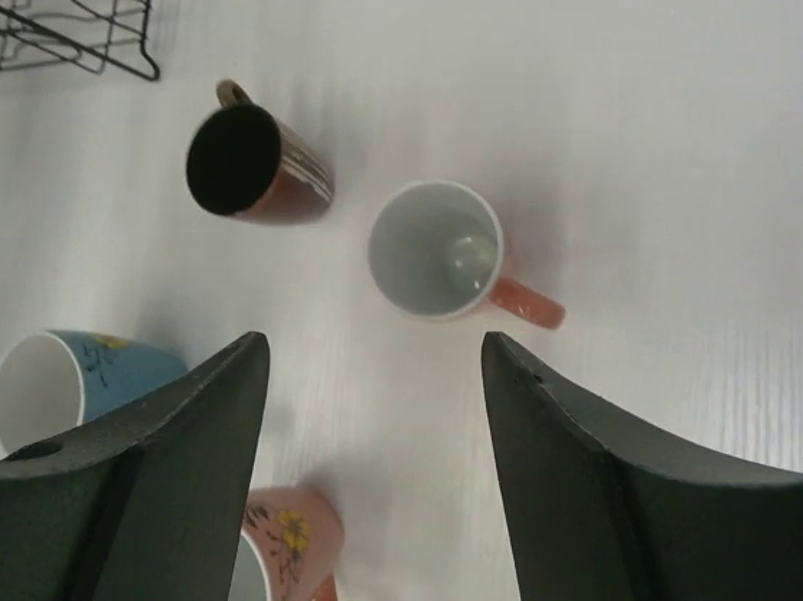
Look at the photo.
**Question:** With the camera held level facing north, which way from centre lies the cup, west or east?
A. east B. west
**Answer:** B

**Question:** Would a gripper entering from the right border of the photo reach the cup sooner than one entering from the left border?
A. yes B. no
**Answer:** B

